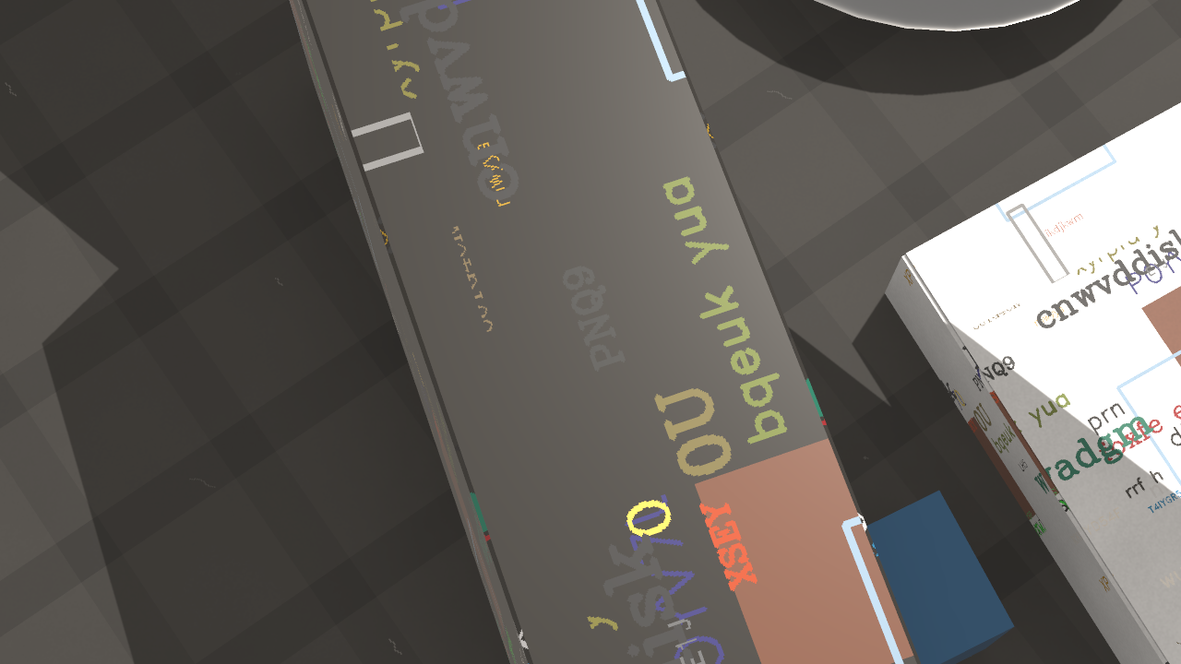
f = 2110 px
| pixel [298, 73] distance from viewpoint (cm) | 55.1 |
| pixel [351, 32] distance from viewpoint (cm) | 38.7 |
| pixel [1064, 572] distance from viewpoint (cm) | 51.4 |
| pixel [154, 266] distance from viewpoint (cm) | 53.6 |
| pixel [1155, 617] distance from viewpoint (cm) | 48.2 |
